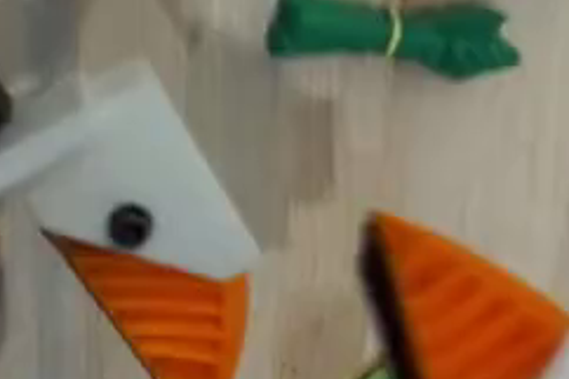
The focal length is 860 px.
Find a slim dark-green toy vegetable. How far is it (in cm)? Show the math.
Pixel: (445, 38)
Edges: (272, 24), (511, 45)
Apparent span = √((511 − 272)² + (45 − 24)²) = 240 px
True span ≈ 9.7 cm
Distance from the camera = focal length × true span / apparent span = 860 × 9.7 / 240 = 34.8 cm
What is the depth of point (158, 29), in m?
0.364
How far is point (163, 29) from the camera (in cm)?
36.4
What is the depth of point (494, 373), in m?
0.137
